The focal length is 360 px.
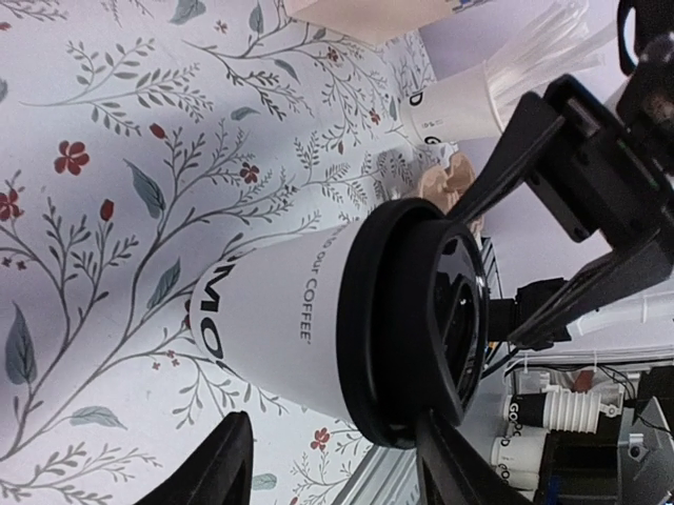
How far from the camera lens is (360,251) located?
0.322ft

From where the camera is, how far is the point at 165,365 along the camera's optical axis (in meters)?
0.152

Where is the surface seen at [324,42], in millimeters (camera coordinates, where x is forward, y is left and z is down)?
(286, 8, -183)

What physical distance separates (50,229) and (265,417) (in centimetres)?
15.4

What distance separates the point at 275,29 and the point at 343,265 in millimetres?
223

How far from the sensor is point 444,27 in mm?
511

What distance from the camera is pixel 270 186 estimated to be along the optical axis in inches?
8.65

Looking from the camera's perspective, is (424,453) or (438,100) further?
(438,100)

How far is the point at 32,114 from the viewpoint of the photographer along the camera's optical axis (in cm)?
10.9

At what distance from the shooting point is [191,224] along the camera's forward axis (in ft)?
0.568

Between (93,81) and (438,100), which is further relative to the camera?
(438,100)

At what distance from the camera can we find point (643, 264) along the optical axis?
11.0 centimetres

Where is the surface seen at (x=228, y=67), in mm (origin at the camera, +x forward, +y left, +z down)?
(199, 66, -112)

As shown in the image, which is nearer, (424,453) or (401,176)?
(424,453)

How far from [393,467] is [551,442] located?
479 millimetres

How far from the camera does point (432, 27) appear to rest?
1.709 feet

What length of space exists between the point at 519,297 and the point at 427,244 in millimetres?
410

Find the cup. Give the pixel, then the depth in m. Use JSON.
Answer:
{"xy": [273, 316], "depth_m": 0.114}
